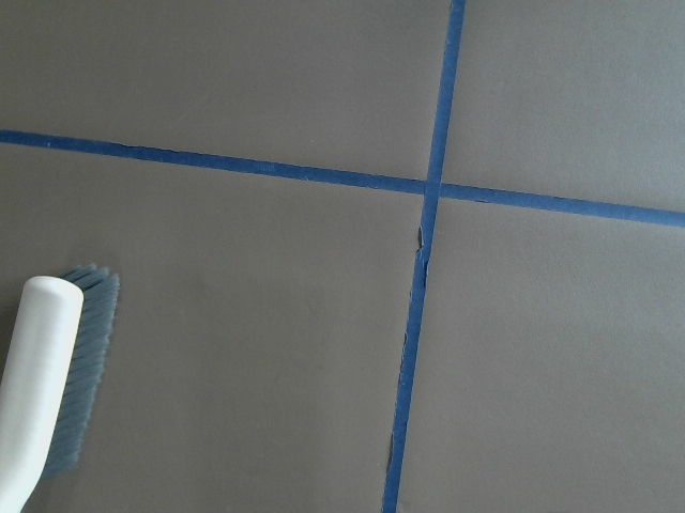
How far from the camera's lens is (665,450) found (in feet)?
1.15

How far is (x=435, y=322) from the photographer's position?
0.36 meters

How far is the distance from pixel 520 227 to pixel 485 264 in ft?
0.12

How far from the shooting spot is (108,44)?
372 millimetres

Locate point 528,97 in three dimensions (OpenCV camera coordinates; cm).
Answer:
(13.4, -11.4, 35.7)

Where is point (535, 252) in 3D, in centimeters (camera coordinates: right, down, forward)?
(13.9, -0.1, 35.6)

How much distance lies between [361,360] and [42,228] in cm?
26.0

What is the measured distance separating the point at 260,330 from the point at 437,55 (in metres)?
0.24

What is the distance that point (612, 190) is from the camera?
354 mm

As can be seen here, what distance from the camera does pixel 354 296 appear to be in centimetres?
36.2

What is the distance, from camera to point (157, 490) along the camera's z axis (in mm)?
366

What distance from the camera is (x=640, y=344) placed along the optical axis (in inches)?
13.85

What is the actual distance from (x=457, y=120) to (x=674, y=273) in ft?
0.62

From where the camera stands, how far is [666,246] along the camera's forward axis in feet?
1.15

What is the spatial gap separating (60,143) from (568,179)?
0.38 metres

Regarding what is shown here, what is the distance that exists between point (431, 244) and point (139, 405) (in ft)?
0.81

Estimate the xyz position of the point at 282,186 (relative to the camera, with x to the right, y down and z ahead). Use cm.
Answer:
(-4.5, -5.0, 36.5)

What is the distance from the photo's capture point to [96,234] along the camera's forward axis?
371 millimetres
